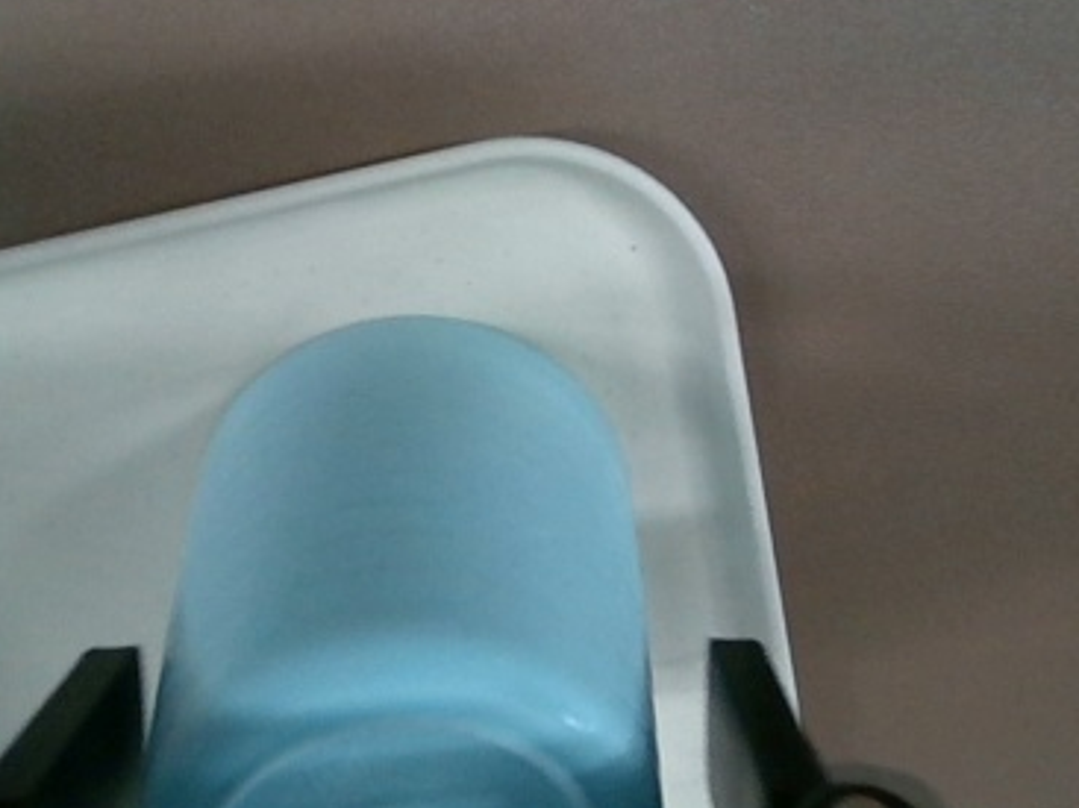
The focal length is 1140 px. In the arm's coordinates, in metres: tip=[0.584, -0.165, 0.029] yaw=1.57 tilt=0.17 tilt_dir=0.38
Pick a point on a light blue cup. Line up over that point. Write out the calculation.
Light blue cup: pixel (404, 730)
Going straight down, the gripper lands at: (427, 551)
Gap right in the picture ~ -0.002 m
Gap up in the picture ~ 0.028 m, ignoring height (the point only appears below the landing spot because of the viewpoint)
Picture right, in the arm's axes = (cos(yaw), sin(yaw)) = (cos(1.57), sin(1.57)) = (0.001, 1.000)
Picture up, in the arm's axes = (-sin(yaw), cos(yaw)) = (-1.000, 0.001)
Move = gap right * picture right + gap up * picture up = -0.002 * (0.001, 1.000) + 0.028 * (-1.000, 0.001) = (-0.028, -0.002) m
New position = tip + move = (0.584, -0.165) + (-0.028, -0.002) = (0.556, -0.167) m
Distance to move = sqrt((-0.028)**2 + (-0.002)**2) = 0.028 m
Lined up before moving (within 0.02 m)? 0.028 >= 0.02, so no
